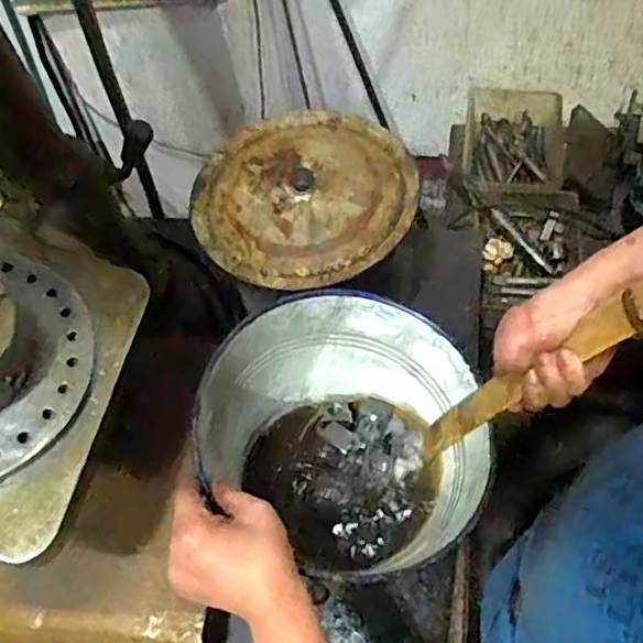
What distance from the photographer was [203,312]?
33.18 inches

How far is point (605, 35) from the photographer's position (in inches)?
50.95

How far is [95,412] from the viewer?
0.538 metres

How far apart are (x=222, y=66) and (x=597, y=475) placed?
0.994 m

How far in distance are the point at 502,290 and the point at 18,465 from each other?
2.647 ft

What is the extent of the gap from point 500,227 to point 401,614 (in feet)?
2.237

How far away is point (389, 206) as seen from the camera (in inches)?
28.29

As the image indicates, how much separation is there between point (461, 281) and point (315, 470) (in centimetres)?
40.4

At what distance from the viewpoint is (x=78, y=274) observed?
599mm

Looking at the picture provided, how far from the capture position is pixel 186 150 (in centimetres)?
131.7

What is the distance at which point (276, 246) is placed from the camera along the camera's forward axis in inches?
27.90

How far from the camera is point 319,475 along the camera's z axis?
64.4cm

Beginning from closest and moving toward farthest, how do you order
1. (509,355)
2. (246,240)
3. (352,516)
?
(509,355), (352,516), (246,240)

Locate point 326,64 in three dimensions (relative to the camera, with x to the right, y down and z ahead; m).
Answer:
(0.011, -0.568, 1.439)

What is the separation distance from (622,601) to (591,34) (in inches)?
50.04

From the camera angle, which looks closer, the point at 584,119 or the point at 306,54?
the point at 584,119

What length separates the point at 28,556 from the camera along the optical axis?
0.486 meters

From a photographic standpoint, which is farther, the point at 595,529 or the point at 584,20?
the point at 584,20

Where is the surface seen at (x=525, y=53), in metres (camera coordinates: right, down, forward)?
(0.422, -0.553, 1.344)

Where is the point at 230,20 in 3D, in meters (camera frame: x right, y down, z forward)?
(-0.149, -0.494, 1.067)

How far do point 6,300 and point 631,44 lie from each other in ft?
4.233

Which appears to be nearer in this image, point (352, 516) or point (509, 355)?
point (509, 355)

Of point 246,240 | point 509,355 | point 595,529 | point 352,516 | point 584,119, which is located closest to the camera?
point 595,529
